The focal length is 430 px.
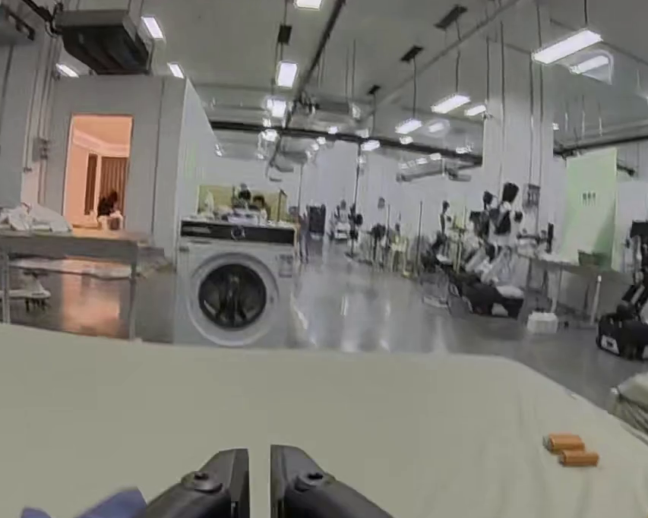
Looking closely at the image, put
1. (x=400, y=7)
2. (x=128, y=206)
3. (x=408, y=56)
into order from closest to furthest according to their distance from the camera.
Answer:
(x=128, y=206) → (x=400, y=7) → (x=408, y=56)

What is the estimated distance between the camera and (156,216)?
6.66m

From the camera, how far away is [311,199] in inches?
329.20

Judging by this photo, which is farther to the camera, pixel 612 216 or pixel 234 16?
pixel 234 16

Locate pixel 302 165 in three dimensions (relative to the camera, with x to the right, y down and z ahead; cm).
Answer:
(-39.4, -181.2, 828.2)

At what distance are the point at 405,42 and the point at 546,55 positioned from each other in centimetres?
418.4

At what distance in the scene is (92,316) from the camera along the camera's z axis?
304.0cm

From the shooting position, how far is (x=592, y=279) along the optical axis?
4953mm

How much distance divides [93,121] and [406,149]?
19.027 ft

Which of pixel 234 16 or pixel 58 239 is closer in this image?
pixel 58 239

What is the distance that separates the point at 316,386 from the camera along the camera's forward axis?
0.85 metres

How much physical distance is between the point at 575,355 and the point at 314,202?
5.88 meters

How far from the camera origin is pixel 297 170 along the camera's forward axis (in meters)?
8.29

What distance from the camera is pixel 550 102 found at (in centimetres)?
677.9

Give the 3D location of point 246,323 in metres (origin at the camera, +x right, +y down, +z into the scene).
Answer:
(-0.402, 0.336, 2.212)

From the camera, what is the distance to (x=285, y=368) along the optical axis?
0.92 m

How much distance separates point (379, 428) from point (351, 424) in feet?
0.16

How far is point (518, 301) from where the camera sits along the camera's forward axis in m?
4.75

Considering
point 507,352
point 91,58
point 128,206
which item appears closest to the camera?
point 507,352

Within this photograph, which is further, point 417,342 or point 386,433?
point 417,342

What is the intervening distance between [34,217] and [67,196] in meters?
5.51

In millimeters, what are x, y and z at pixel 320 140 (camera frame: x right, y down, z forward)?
(-45, -2291, 8200)

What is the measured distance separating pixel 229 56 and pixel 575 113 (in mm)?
8283
